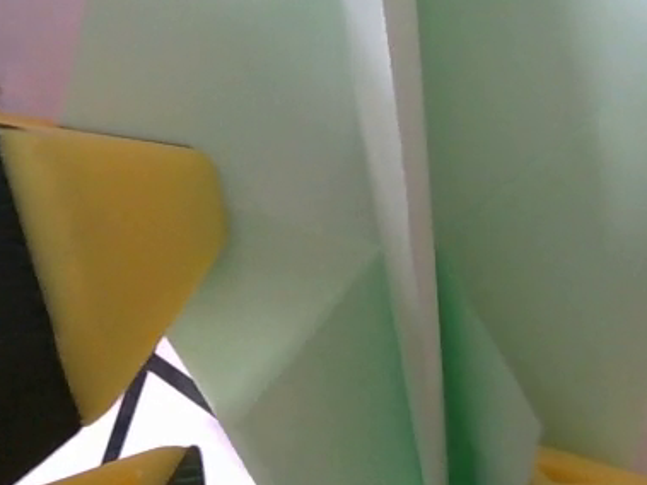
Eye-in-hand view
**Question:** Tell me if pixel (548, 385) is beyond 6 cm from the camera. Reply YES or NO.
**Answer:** YES

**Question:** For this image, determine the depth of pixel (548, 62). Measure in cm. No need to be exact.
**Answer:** 9

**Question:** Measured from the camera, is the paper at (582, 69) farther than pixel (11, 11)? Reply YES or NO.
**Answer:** NO

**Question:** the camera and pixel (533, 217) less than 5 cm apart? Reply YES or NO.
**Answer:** NO

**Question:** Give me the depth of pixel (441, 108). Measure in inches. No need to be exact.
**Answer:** 4

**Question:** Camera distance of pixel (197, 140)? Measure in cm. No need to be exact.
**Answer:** 12

